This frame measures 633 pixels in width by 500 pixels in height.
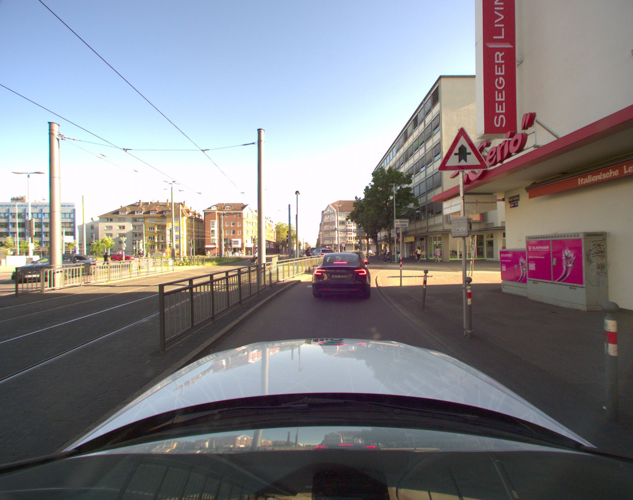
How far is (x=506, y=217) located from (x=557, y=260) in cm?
255

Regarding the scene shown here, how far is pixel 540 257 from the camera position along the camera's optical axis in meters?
6.19

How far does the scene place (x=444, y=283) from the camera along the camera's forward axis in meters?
9.81

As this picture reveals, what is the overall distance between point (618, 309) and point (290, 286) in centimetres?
881

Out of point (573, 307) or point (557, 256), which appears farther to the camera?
point (557, 256)

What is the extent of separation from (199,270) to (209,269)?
99 cm

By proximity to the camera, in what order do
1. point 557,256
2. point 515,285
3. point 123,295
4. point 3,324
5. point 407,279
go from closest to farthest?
1. point 3,324
2. point 557,256
3. point 515,285
4. point 123,295
5. point 407,279

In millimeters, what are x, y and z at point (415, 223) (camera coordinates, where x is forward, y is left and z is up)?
(32852, -13089, 3355)

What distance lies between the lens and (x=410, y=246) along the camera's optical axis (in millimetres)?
36039

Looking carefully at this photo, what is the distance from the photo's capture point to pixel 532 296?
6.42m

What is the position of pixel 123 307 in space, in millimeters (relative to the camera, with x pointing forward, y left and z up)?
(6267, 5221, -1525)

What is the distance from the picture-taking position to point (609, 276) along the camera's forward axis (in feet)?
16.9

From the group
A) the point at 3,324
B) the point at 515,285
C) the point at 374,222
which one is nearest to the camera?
the point at 3,324

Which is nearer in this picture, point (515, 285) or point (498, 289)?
point (515, 285)

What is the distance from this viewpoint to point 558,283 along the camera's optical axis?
226 inches

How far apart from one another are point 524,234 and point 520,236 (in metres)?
0.13

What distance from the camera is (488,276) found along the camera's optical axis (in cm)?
1205

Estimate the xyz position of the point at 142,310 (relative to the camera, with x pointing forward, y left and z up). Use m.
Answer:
(5.80, 4.38, -1.50)

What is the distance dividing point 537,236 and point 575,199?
1.13 m

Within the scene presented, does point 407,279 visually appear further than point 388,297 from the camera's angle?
Yes

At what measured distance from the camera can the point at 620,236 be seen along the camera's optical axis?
4.95 metres

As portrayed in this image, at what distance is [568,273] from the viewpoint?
5499mm

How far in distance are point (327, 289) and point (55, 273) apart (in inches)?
418
